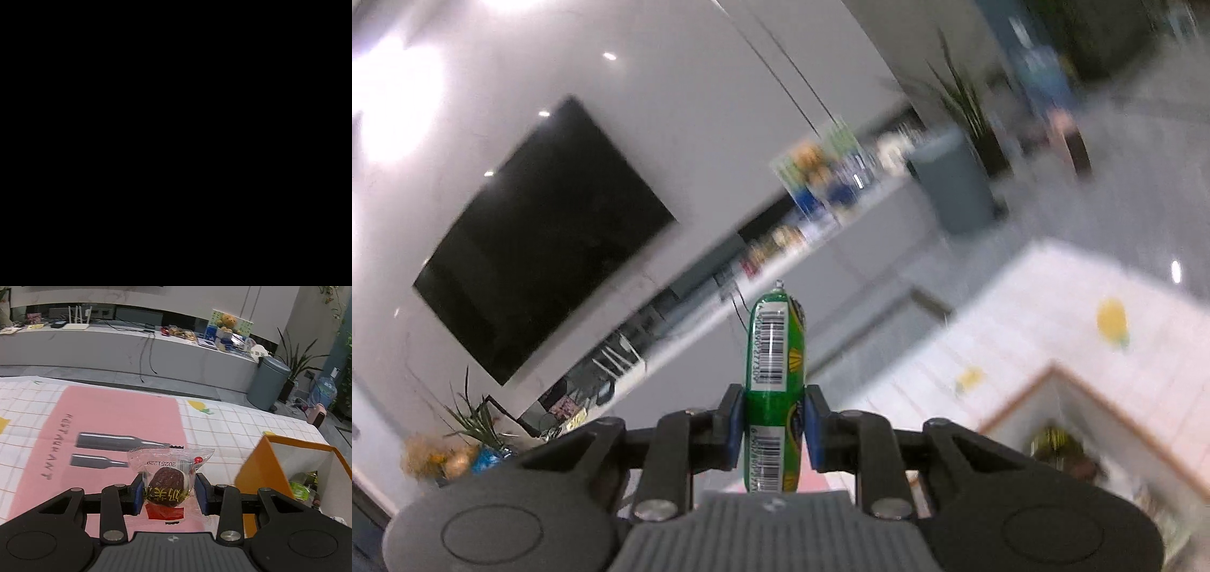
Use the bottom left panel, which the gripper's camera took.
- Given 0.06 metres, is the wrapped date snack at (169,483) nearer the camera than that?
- nope
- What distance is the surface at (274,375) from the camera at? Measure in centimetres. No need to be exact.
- 129 centimetres
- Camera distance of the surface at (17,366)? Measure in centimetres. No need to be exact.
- 119 centimetres
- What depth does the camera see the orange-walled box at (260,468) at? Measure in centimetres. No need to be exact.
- 26 centimetres
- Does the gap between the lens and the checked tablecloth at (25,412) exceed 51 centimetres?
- nope
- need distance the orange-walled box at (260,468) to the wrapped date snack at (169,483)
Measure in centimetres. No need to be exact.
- 19 centimetres
